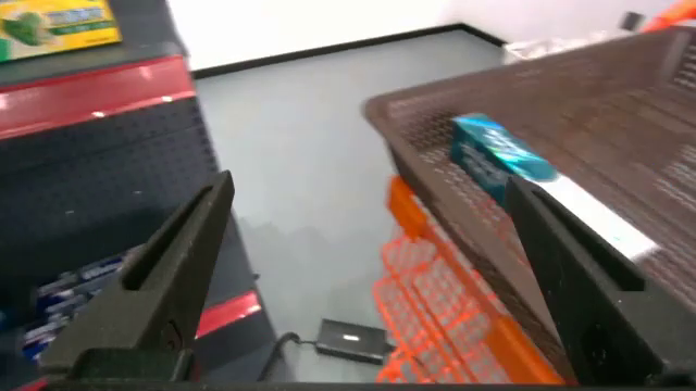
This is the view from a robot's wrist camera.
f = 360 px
**Question:** Locate any cart basket with one point. Return JSON.
**Answer:** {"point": [566, 120]}

